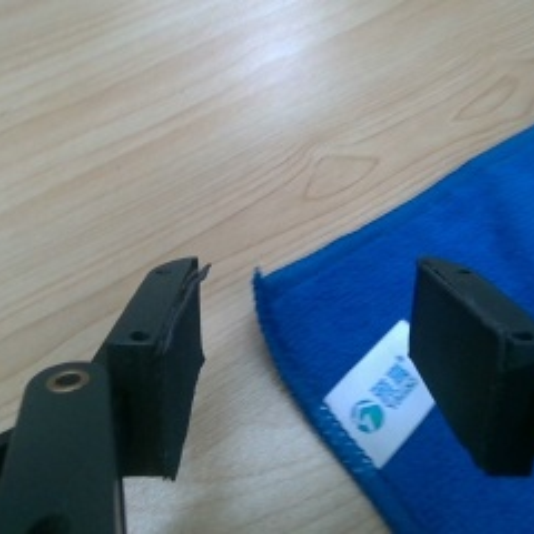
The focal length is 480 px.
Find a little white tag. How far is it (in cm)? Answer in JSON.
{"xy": [379, 401], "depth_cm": 12.6}
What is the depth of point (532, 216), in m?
0.154
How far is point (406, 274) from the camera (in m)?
0.139
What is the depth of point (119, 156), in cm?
17.1
